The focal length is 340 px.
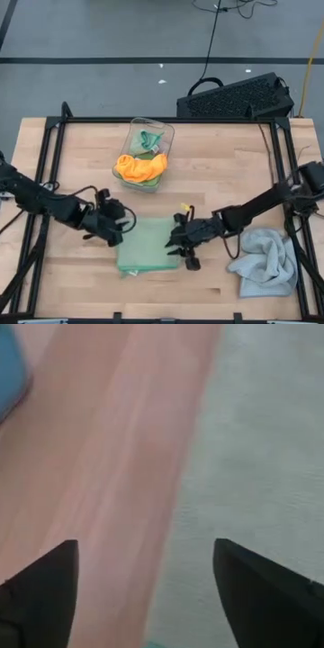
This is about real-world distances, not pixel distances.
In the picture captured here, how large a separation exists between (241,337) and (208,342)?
0.019m

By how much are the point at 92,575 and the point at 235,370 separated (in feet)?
0.446

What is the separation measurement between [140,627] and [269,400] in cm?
13.4

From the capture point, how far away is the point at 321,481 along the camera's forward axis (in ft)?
0.567

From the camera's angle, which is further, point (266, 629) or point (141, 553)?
point (141, 553)

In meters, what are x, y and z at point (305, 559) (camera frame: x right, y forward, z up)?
(0.063, 0.158, -0.033)

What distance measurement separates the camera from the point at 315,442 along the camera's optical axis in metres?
0.181

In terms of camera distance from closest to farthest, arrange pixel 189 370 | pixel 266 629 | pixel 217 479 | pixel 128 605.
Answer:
pixel 266 629 < pixel 128 605 < pixel 217 479 < pixel 189 370

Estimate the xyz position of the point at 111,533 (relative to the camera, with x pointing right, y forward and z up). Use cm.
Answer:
(-2.4, 15.9, -2.3)

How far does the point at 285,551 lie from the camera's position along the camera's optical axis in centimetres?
15.9

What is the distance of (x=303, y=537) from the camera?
0.162m

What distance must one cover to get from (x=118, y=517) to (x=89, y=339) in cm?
11.5

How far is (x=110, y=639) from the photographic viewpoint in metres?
0.142

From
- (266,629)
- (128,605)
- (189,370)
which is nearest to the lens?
(266,629)

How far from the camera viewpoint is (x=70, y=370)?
195 mm

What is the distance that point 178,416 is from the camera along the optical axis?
185mm

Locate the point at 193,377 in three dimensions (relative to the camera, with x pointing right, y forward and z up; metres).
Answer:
(0.017, 0.195, 0.060)

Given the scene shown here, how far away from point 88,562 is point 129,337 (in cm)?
13.6

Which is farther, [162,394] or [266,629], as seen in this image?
[162,394]

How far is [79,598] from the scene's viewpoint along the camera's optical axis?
148 mm

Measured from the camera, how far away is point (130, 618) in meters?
0.146

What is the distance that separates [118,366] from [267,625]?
0.163 m

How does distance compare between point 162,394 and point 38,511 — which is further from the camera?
point 162,394
